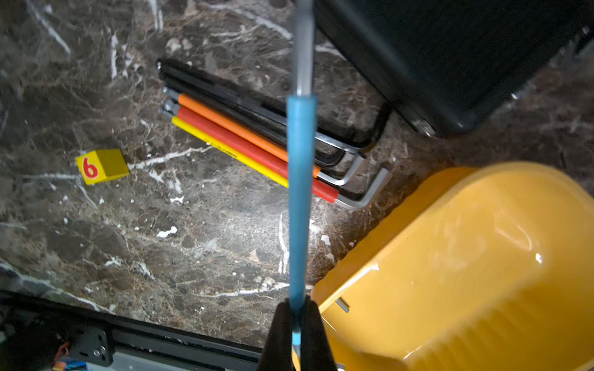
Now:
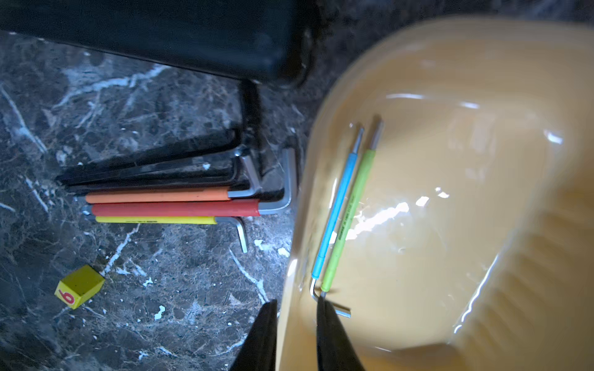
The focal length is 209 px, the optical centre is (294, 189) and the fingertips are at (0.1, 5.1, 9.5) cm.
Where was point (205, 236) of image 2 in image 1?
[267, 192]
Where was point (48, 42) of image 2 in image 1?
out of view
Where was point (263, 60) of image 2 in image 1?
[458, 122]
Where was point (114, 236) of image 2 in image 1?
[172, 142]
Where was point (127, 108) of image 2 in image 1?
[274, 55]
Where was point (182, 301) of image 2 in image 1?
[200, 233]
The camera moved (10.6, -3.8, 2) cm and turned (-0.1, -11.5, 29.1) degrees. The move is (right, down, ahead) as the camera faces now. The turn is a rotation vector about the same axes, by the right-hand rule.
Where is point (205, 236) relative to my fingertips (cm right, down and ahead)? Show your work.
Same point in image 1: (267, 192)
Lens distortion: small
Without the rotation = (267, 192) rotated by (0.1, 11.5, -29.1) degrees = (312, 194)
Parallax in x = 312 - 205 = 107 px
Pixels from centre = 312 - 294 = 18 px
Depth = (focal length * move right - pixels from centre * move ahead) / parallax = (209 * 10.6 - 18 * 2) / 107 = (2215.4 - 36) / 107 = 2179.4 / 107 = 20.4 cm
Right of the camera: about -8.6 cm
Down from the camera: about 4.3 cm
Offset = (right, down, depth) - fingertips = (-8.6, 4.3, 20.4) - (0.1, 5.1, 9.5) = (-8.7, -0.8, 10.9) cm
If I closed now, would that point be between the fingertips? no
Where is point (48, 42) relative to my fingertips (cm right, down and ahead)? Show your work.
Same point in image 1: out of view, so can't triangulate
Depth by eye: about 16.7 cm
Right of the camera: about -19.7 cm
Down from the camera: about -11.0 cm
Offset = (right, down, depth) - fingertips = (-19.7, -11.0, 16.7) - (0.1, 5.1, 9.5) = (-19.8, -16.1, 7.2) cm
If I closed now, would that point be between the fingertips? no
